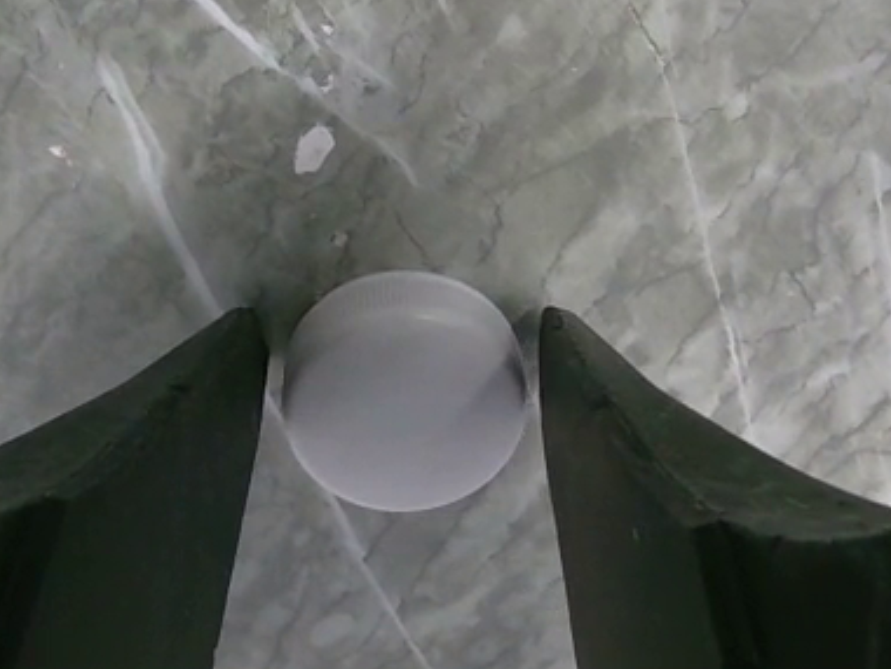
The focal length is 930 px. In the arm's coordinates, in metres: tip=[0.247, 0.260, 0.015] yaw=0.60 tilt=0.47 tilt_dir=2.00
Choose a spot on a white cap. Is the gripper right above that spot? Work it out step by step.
White cap: at (402, 404)
Where the gripper would land: (394, 324)
Error right in the picture ≈ 0.000 m
Error up in the picture ≈ -0.009 m
Picture right, in the arm's axes = (cos(yaw), sin(yaw)) = (cos(0.60), sin(0.60)) = (0.825, 0.565)
Picture up, in the arm's axes = (-sin(yaw), cos(yaw)) = (-0.565, 0.825)
Move = error right × picture right + error up × picture up = 0.000 × (0.825, 0.565) + (-0.009) × (-0.565, 0.825) = (0.005, -0.007) m
Goal = tip + move = (0.247, 0.260) + (0.005, -0.007) = (0.252, 0.253) m
Distance to move = √(0.005² + (-0.007)²) = 0.009 m
Lined up (within 0.02 m)? 0.009 < 0.02, so yes
